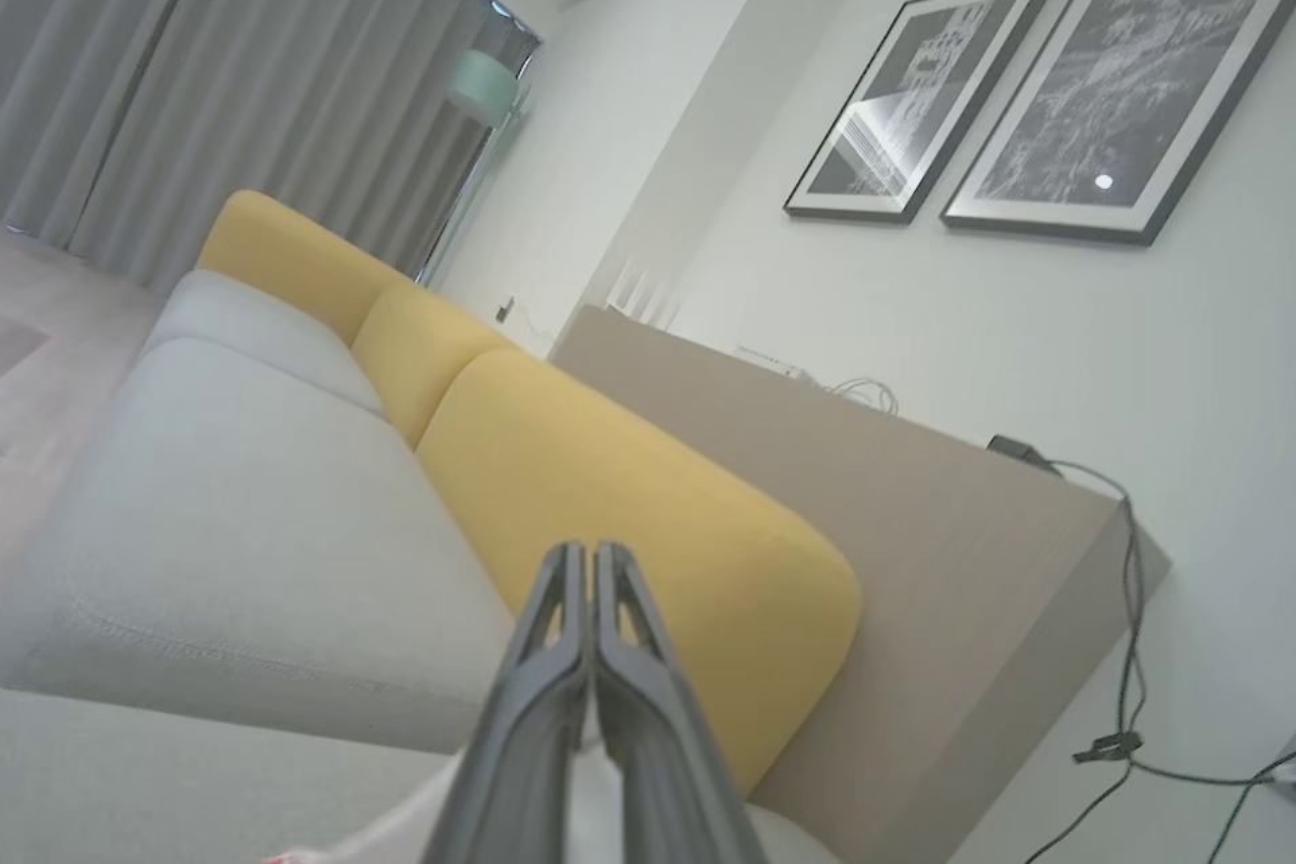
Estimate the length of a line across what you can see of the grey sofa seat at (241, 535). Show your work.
True size ≈ 52.8 cm
Edge pixels: (55, 506), (485, 573)
Size in pixels = √((485 − 55)² + (573 − 506)²) = 435 px
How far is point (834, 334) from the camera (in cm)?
150.1
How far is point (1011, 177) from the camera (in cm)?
130.0
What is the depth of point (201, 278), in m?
1.998
